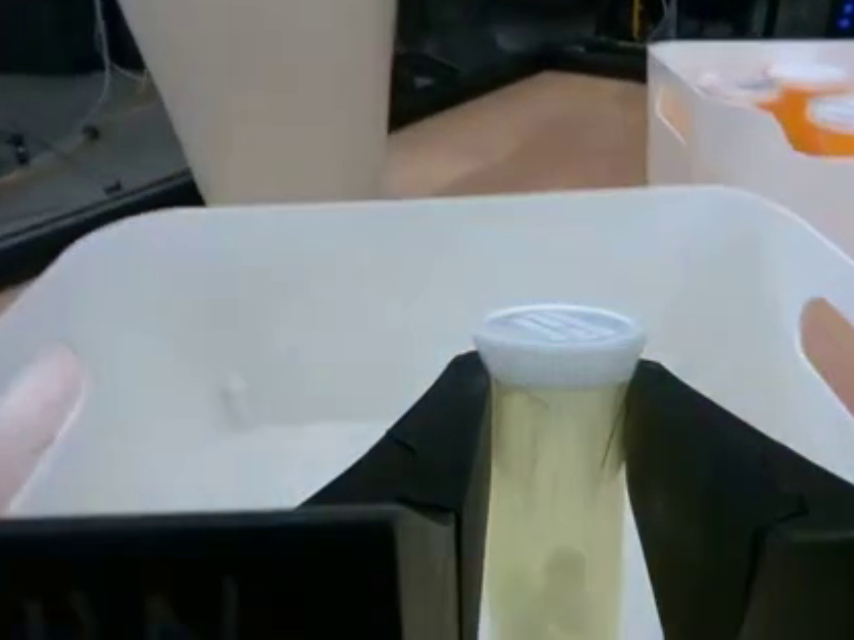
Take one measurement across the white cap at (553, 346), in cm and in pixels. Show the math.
Real span: about 2.4 cm
Edge pixels: (477, 346), (641, 346)
Span in the image = 641 - 477 = 164 px
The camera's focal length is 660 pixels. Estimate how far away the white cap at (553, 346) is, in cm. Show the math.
Distance from the camera = focal length * real span / span in the image = 660 * 2.4 / 164 = 9.7 cm
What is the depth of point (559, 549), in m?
0.102
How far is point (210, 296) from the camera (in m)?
0.181
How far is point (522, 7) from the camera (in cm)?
202.6
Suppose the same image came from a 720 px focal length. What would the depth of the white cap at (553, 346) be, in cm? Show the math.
Distance from the camera = focal length * real span / span in the image = 720 * 2.4 / 164 = 10.5 cm
